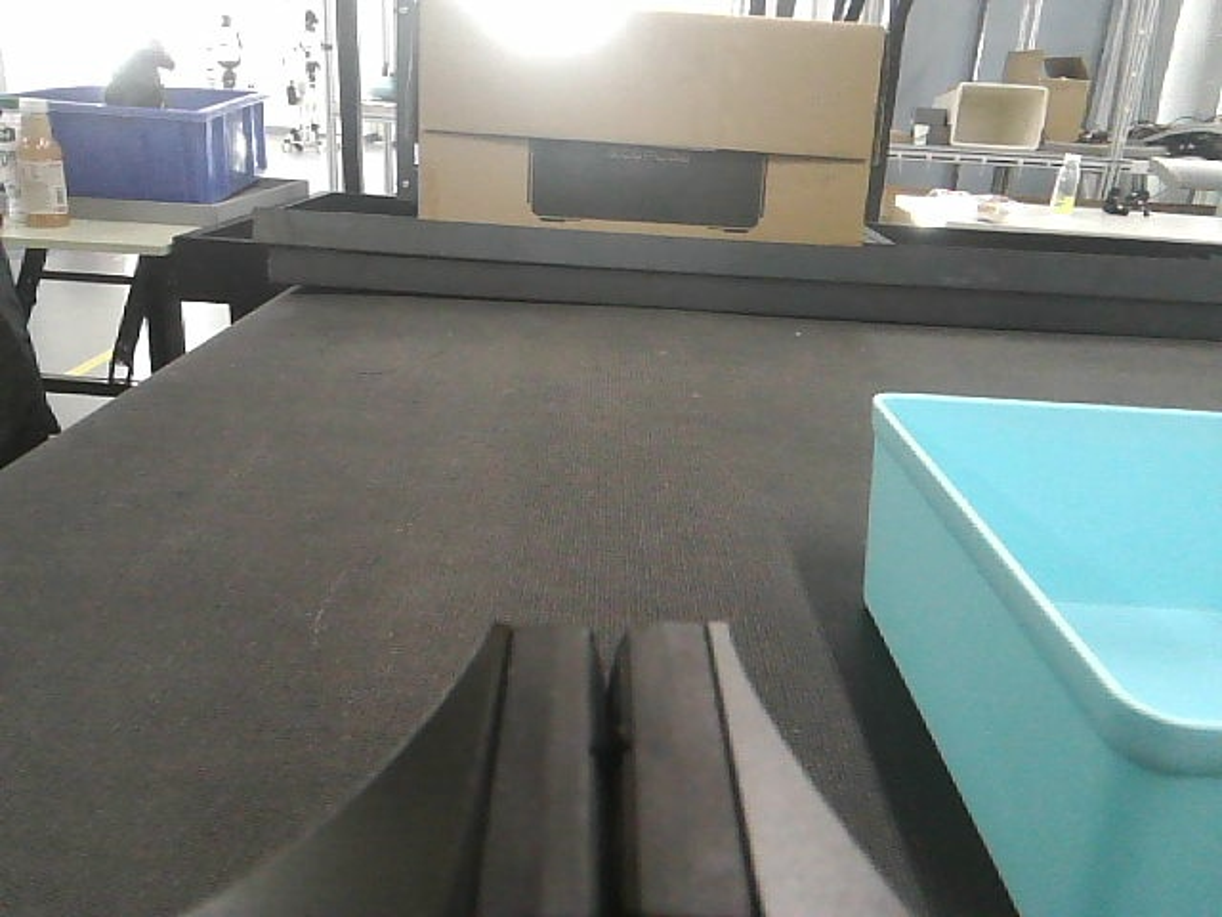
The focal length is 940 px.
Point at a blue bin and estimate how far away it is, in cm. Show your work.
Position in the image: (193, 151)
Endpoints: (143, 199), (145, 109)
Apparent size = √((145 - 143)² + (199 - 109)²) = 90 px
Physical size ≈ 13.5 cm
Depth = focal length × physical size / apparent size = 940 × 13.5 / 90 = 141.0 cm
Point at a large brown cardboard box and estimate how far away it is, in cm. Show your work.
Position in the image: (690, 106)
Endpoints: (420, 108), (872, 135)
Apparent size = √((872 - 420)² + (135 - 108)²) = 453 px
Physical size ≈ 45.4 cm
Depth = focal length × physical size / apparent size = 940 × 45.4 / 453 = 94.2 cm
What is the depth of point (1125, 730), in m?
0.219
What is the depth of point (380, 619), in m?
0.416
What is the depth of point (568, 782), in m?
0.080
